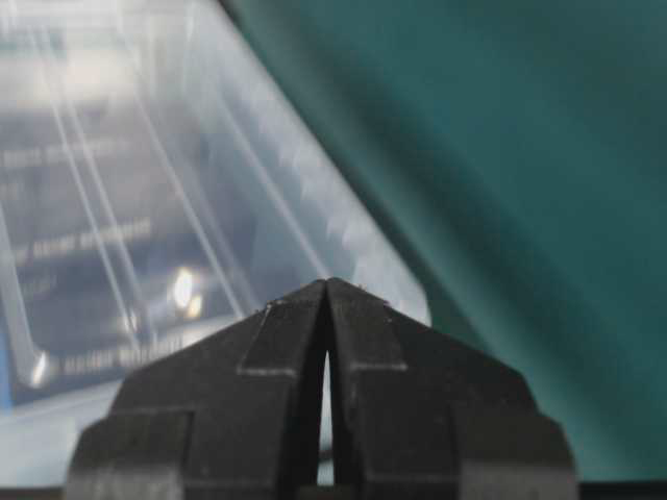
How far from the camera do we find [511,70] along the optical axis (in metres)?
0.450

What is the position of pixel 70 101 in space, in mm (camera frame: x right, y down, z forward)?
(-163, -100, 427)

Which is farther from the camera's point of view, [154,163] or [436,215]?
[436,215]

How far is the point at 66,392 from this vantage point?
27.7 cm

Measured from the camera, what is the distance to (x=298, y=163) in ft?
1.151

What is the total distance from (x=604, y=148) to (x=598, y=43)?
0.197ft

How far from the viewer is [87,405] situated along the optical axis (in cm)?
27.2

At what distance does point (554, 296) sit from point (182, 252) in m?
0.237

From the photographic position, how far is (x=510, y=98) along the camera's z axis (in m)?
0.454

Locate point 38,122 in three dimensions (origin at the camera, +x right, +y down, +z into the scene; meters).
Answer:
(-0.174, -0.082, 0.403)

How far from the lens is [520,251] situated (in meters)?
0.455

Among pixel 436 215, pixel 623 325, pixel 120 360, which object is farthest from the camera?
pixel 436 215

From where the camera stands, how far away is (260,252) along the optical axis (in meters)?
0.355

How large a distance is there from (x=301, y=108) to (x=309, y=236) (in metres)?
0.342

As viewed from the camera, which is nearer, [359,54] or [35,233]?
[35,233]

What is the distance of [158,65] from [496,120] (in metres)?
0.235

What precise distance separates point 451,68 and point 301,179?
0.212 meters

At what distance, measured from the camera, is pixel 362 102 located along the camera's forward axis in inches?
23.67

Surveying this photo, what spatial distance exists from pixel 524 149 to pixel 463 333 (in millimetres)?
147

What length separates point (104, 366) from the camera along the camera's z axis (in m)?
0.289

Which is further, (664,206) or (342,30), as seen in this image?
(342,30)

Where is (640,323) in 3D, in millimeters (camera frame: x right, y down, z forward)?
(175, 36, 381)

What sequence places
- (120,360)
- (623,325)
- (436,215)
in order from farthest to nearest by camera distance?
(436,215) > (623,325) > (120,360)
